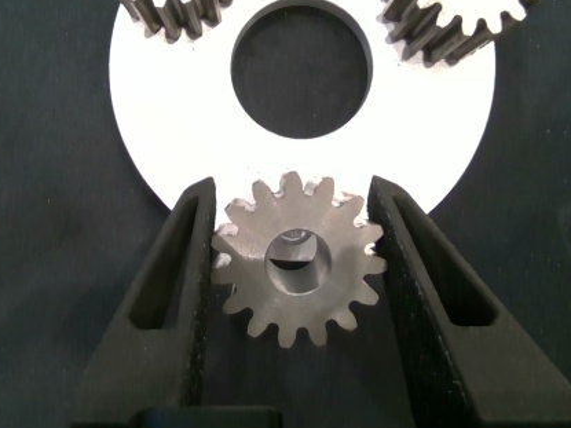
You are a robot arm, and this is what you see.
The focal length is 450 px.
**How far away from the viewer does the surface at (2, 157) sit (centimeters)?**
It's roughly 15.9 cm from the lens.

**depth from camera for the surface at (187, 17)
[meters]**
Close to 0.141 m.

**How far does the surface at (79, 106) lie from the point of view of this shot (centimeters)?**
I'd say 16.0 cm.

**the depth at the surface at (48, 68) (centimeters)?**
Roughly 15.9 cm.

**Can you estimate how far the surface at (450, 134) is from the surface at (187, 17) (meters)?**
I get 0.098 m.

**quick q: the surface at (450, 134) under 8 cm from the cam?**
No.

